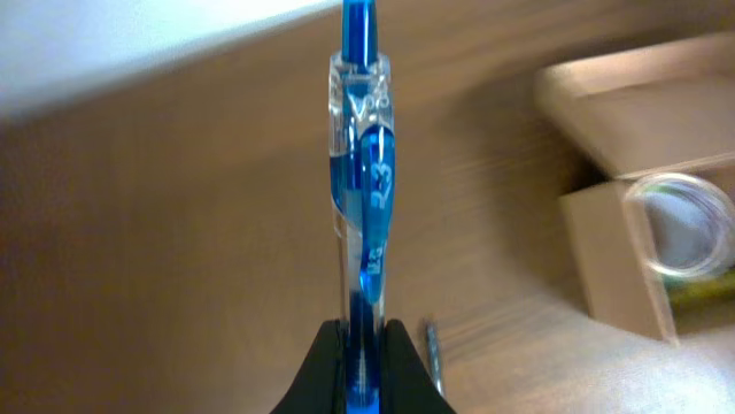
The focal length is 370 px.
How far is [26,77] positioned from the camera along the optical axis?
1.340 ft

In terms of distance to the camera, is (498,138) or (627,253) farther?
(498,138)

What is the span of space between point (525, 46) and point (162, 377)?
0.53 metres

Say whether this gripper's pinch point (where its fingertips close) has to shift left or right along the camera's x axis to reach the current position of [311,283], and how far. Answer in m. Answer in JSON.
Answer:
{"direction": "left", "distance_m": 0.059}

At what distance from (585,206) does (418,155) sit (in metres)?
0.17

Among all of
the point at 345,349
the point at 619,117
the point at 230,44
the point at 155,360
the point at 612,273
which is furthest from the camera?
the point at 230,44

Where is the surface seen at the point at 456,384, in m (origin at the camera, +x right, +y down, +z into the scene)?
(0.090, 0.181, 0.380)

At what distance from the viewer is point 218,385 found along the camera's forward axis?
38.5 cm

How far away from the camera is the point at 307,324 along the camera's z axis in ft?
1.28

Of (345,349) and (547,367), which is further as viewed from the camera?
(547,367)

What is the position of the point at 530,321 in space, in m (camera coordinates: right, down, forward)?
(0.167, 0.118, 0.386)

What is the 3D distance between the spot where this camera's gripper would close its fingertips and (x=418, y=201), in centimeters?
31.4

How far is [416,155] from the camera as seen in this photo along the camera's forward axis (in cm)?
40.7

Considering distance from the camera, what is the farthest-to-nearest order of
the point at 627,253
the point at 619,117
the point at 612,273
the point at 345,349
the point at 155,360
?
the point at 155,360, the point at 619,117, the point at 612,273, the point at 627,253, the point at 345,349

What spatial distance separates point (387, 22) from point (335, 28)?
2.34 inches

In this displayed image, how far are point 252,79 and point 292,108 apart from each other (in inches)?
2.28

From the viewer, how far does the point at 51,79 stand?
41.9 centimetres

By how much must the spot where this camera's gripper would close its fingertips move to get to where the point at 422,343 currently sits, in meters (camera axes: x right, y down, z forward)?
(0.056, 0.106, 0.290)

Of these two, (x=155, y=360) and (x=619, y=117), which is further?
(x=155, y=360)

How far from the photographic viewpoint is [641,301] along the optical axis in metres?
0.30

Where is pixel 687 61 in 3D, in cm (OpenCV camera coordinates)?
(33.6, -15.5, 39.0)

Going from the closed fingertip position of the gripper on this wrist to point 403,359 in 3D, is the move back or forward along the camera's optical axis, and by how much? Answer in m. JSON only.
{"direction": "back", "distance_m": 0.025}

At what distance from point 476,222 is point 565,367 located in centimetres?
17.4

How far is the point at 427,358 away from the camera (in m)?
0.38

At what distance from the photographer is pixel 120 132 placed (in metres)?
0.42

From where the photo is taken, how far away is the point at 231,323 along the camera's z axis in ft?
1.28
